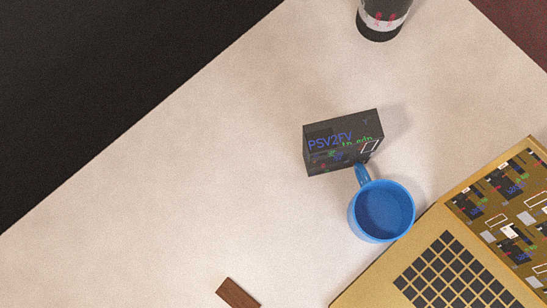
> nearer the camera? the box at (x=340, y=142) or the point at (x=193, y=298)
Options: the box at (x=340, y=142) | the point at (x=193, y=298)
the box at (x=340, y=142)
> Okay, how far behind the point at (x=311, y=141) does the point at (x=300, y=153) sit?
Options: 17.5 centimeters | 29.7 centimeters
17.5 centimeters
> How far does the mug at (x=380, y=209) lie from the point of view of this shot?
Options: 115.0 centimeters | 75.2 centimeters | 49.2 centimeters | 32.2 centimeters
75.2 centimeters
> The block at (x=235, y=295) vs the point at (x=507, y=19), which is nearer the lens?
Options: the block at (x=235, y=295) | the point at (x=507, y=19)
the block at (x=235, y=295)
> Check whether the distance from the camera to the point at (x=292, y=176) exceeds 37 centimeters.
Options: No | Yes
Yes
